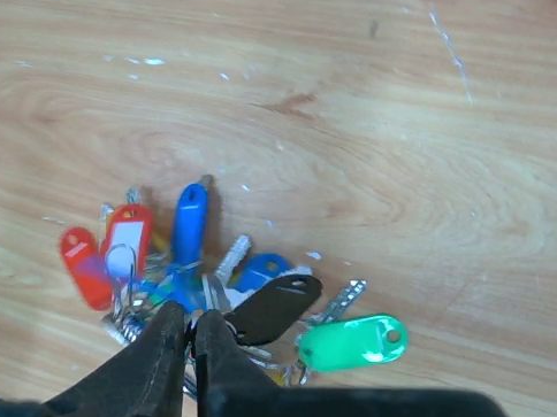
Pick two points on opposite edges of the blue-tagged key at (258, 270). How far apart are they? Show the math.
Physical size ≈ 2.7 cm
Edge pixels: (233, 287), (281, 256)
Size in pixels = √((281 − 233)² + (287 − 256)²) = 57 px
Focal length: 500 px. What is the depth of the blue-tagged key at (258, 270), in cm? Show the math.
Distance = focal length × physical size / size in pixels = 500 × 2.7 / 57 = 23.7 cm
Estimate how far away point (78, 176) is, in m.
0.269
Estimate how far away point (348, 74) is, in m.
0.220
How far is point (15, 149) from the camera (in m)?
0.280
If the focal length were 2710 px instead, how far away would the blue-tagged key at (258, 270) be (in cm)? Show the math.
Distance = focal length × physical size / size in pixels = 2710 × 2.7 / 57 = 128.4 cm
